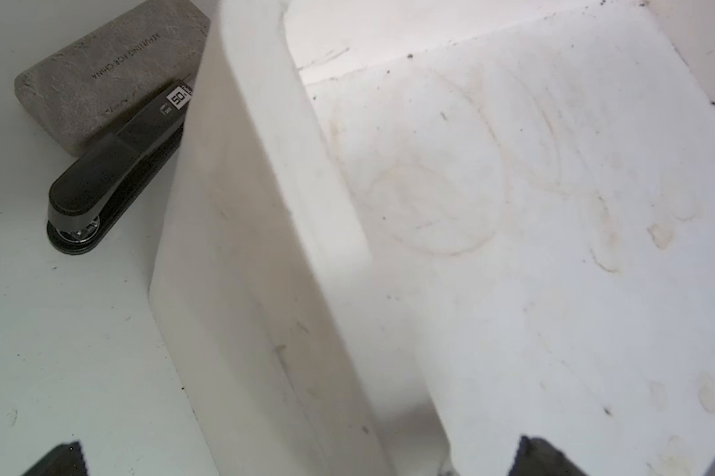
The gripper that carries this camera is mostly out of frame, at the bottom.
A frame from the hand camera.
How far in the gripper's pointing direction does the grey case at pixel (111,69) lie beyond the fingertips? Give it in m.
0.291 metres
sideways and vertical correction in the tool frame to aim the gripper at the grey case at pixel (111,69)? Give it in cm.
14.9 centimetres to the left and 2.8 centimetres up
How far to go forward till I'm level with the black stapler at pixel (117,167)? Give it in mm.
218 millimetres
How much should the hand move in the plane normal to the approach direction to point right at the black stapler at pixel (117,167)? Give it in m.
0.126 metres to the left and 0.020 metres down
